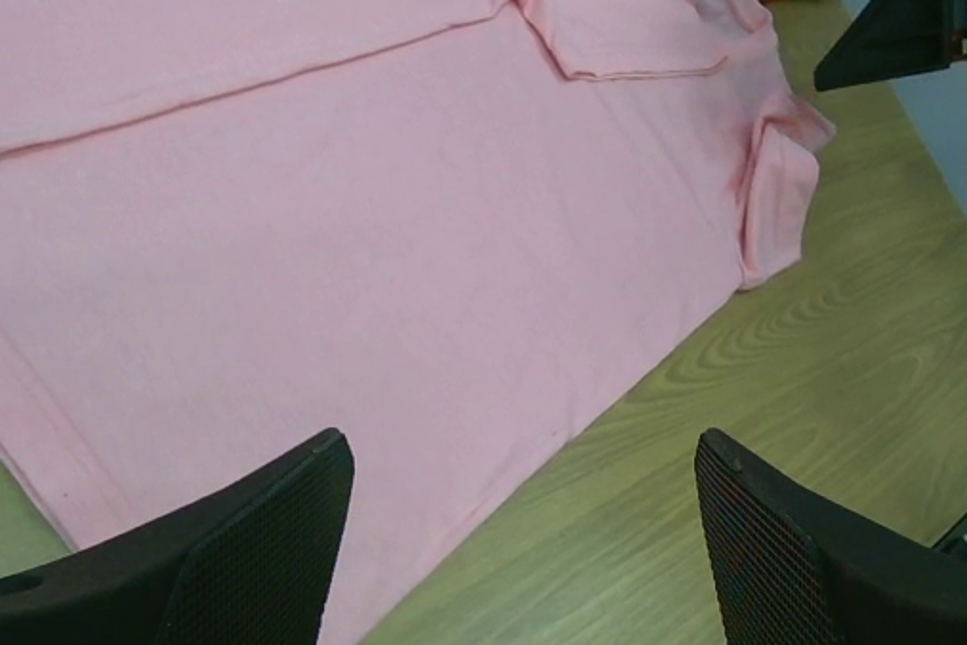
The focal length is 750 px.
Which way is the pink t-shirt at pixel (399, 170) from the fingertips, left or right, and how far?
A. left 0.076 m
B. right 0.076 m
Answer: A
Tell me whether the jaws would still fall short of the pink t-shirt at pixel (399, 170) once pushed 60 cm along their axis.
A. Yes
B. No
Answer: B
